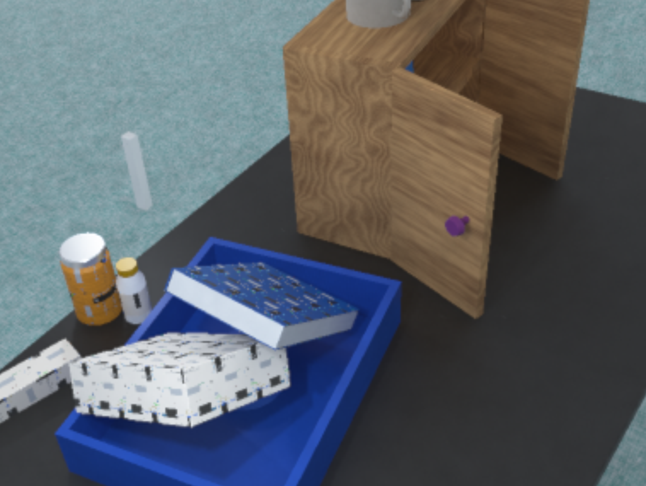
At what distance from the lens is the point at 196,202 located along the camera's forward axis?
261.4 centimetres

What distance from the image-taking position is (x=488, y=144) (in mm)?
1052

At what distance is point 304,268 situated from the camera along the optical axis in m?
1.232

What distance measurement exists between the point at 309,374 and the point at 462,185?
322 mm

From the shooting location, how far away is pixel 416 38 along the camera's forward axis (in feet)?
3.926

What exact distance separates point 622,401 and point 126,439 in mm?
629

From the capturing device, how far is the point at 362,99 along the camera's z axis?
46.77 inches

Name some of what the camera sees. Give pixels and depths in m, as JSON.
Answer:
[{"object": "box", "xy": [17, 387], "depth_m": 1.115}, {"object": "bottle", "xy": [132, 290], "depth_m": 1.214}]

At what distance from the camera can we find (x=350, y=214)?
4.353 feet

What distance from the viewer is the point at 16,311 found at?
7.433 ft

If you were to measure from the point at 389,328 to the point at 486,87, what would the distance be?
52.7cm

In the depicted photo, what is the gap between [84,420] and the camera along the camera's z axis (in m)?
1.040

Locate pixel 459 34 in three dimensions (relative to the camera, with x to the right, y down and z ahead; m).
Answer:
(0.225, -0.346, 1.459)

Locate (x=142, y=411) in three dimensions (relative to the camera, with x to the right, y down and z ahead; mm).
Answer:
(-204, 191, 951)

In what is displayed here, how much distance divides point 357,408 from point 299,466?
0.571ft
